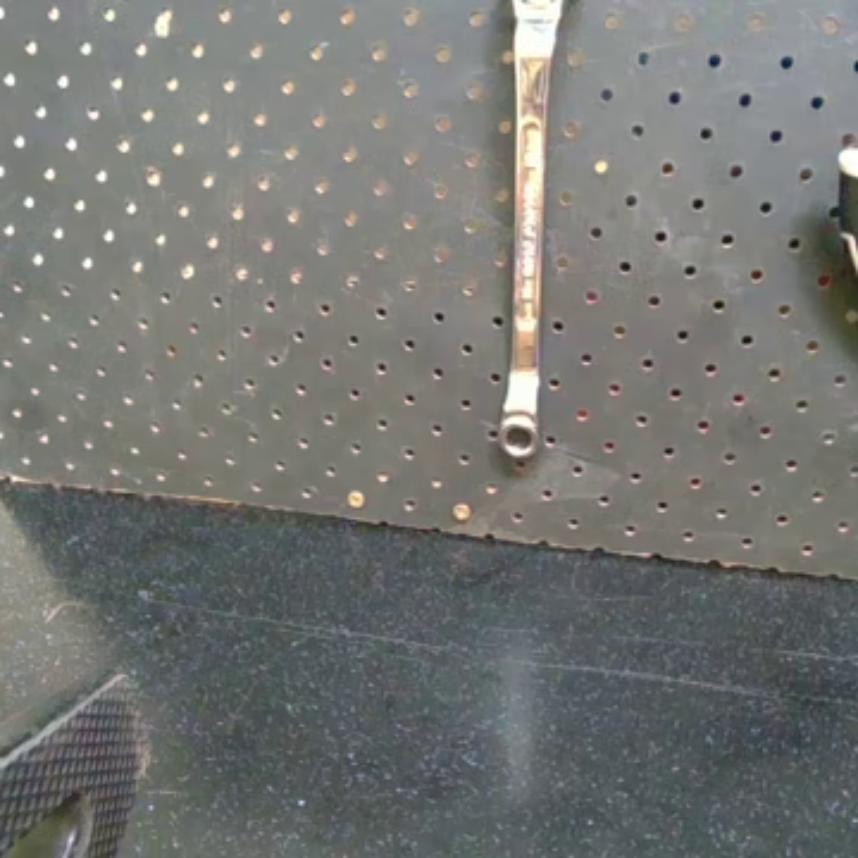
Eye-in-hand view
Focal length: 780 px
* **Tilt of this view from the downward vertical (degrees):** 60°
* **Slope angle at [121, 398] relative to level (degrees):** 80°
